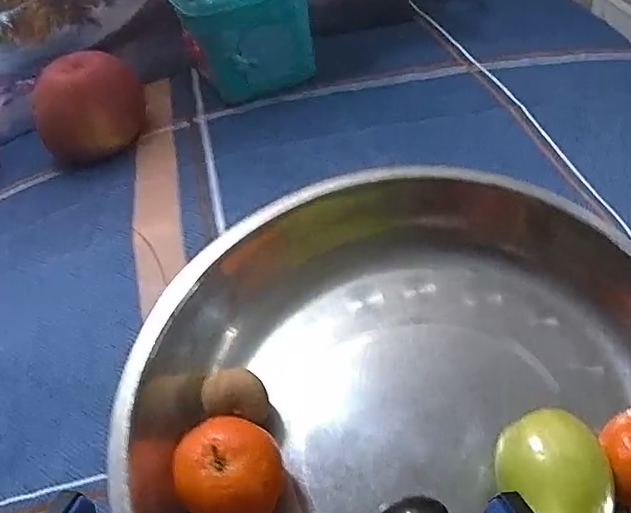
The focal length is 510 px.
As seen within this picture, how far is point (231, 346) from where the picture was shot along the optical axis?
0.208m

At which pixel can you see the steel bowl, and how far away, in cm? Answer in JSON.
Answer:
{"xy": [454, 250], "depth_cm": 22.9}

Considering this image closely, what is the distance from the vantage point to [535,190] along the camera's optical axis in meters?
0.214

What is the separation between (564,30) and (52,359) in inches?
18.31

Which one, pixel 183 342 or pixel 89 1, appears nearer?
pixel 183 342

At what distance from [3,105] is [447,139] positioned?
34.3cm

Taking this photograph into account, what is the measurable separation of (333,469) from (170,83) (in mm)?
320

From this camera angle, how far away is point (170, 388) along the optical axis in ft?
0.603

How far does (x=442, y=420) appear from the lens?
7.36 inches

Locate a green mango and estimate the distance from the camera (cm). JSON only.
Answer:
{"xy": [553, 476], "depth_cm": 13.2}

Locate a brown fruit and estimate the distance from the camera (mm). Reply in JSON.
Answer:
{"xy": [235, 394], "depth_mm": 181}

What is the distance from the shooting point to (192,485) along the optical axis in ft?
0.495

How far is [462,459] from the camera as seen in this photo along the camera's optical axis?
0.176 m

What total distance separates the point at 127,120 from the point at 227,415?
21.7 centimetres

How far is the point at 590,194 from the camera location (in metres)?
0.255

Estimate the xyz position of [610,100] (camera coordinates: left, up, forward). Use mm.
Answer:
(-213, 123, 315)

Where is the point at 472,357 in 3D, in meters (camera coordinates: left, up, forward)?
(-0.066, -0.040, 0.202)

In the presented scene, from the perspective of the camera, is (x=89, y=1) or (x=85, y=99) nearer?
(x=85, y=99)

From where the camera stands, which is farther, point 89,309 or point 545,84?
point 545,84

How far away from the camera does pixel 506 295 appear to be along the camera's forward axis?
0.217 metres
